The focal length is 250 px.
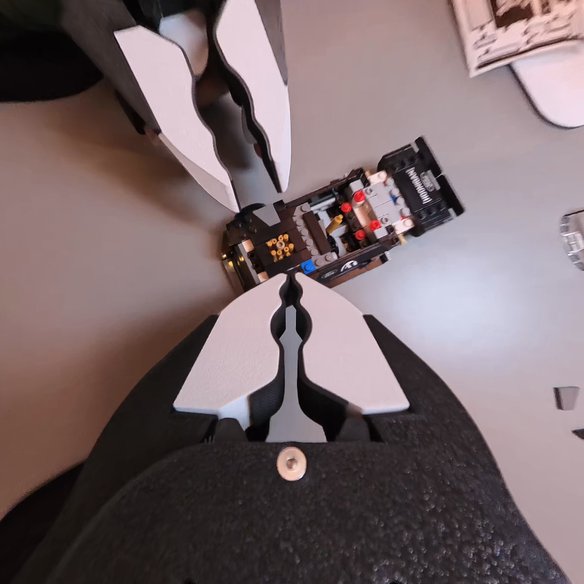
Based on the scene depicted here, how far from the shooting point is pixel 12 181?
0.653 ft

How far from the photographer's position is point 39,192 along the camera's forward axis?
19.9 centimetres

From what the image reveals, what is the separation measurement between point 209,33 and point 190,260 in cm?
13.8

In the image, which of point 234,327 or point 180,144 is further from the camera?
point 180,144

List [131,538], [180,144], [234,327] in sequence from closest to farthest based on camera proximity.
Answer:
[131,538] → [234,327] → [180,144]

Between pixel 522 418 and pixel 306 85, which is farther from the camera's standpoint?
pixel 306 85

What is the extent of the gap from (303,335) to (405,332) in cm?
12.0

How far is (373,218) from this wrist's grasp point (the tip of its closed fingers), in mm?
83

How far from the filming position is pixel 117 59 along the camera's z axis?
4.54 inches

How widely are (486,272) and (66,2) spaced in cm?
29.0

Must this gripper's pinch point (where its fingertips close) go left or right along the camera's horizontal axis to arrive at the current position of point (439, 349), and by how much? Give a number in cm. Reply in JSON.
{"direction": "right", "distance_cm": 11.4}

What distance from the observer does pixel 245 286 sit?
0.593 ft

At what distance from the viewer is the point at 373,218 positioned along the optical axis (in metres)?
0.18

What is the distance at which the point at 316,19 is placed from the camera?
0.728 feet

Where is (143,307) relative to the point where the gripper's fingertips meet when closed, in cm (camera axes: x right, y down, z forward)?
(-11.4, 2.0, 4.5)

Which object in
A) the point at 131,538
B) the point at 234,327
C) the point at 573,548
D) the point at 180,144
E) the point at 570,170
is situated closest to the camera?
the point at 131,538

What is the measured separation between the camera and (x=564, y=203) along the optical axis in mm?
205

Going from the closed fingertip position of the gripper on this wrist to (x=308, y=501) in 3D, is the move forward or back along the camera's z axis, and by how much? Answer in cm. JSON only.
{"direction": "back", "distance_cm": 10.0}

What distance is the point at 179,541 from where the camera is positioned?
0.04m

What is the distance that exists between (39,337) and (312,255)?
0.700 feet

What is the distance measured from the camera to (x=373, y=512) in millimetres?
43

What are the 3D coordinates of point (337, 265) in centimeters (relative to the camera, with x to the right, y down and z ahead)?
(3.1, -1.8, 16.7)

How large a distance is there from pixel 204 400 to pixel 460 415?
2.60 inches

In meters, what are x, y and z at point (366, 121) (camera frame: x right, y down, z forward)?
(0.064, -0.147, 0.211)

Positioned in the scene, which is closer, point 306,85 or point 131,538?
point 131,538

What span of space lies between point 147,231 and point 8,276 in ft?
0.36

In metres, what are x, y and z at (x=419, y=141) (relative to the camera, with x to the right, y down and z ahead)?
(0.092, -0.109, 0.177)
